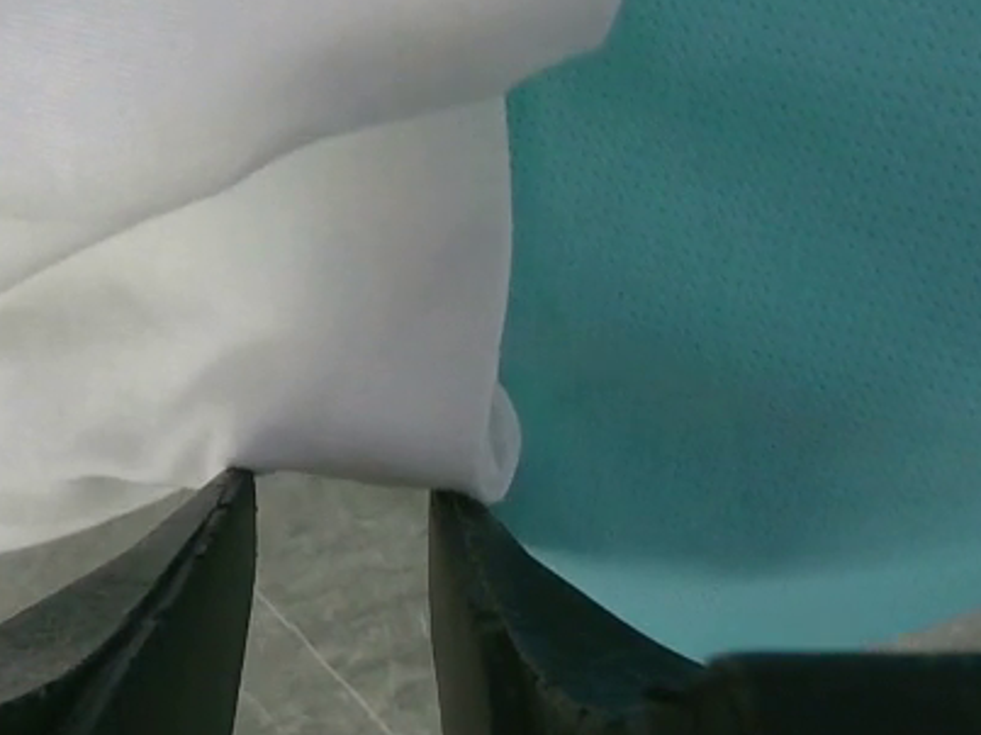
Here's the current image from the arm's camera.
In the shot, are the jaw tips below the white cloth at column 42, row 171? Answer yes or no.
yes
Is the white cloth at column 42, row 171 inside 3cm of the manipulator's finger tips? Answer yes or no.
no
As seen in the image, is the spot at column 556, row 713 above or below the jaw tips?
below
